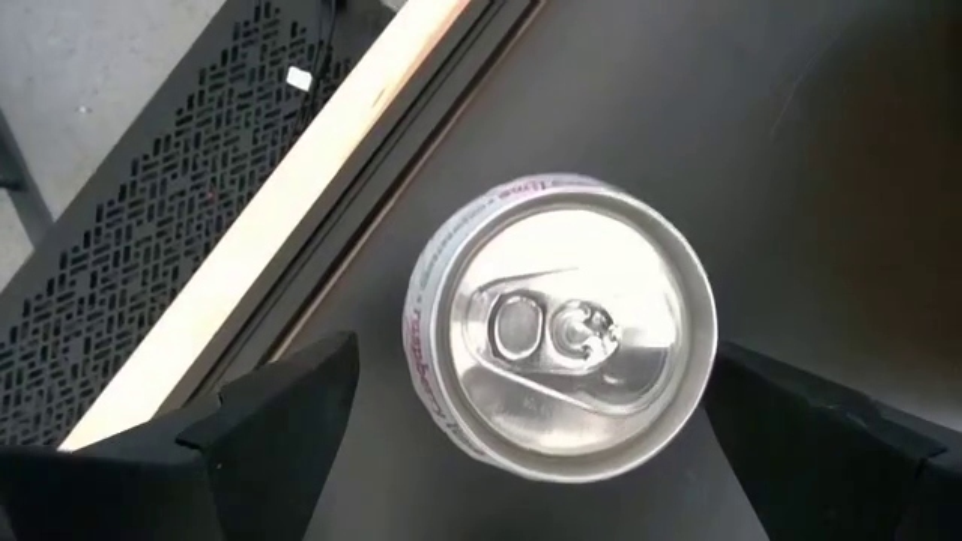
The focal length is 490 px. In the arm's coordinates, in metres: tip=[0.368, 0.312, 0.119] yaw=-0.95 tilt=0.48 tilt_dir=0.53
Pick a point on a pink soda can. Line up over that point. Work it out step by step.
Pink soda can: pixel (559, 326)
Where the gripper would land: (531, 360)
Gap right in the image ≈ 0.005 m
Gap up in the image ≈ 0.007 m
Image right, in the arm's axes = (cos(yaw), sin(yaw)) = (cos(-0.95), sin(-0.95)) = (0.582, -0.813)
Image up, in the arm's axes = (-sin(yaw), cos(yaw)) = (0.813, 0.582)
Move = gap right × image right + gap up × image up = 0.005 × (0.582, -0.813) + 0.007 × (0.813, 0.582) = (0.009, 0.000) m
New position = tip + move = (0.368, 0.312) + (0.009, 0.000) = (0.377, 0.312) m
Distance to move = √(0.009² + 0.000²) = 0.009 m
Lined up before the move (within 0.02 m)? 0.009 < 0.02, so yes
